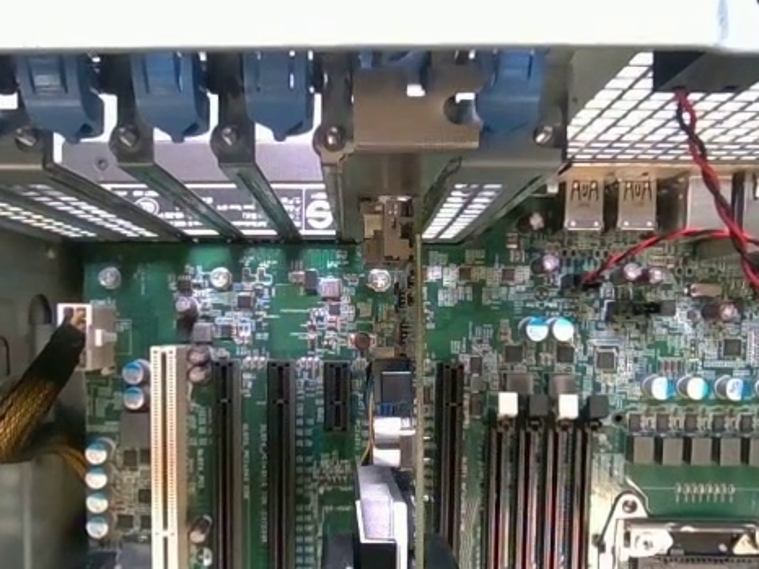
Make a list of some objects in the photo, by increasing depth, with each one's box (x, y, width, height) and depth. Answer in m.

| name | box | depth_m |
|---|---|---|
| blue plastic clip | [243, 51, 71, 91] | 0.112 |
| blue plastic clip | [476, 51, 70, 88] | 0.112 |
| blue plastic clip | [130, 52, 80, 90] | 0.113 |
| blue plastic clip | [15, 54, 89, 88] | 0.114 |

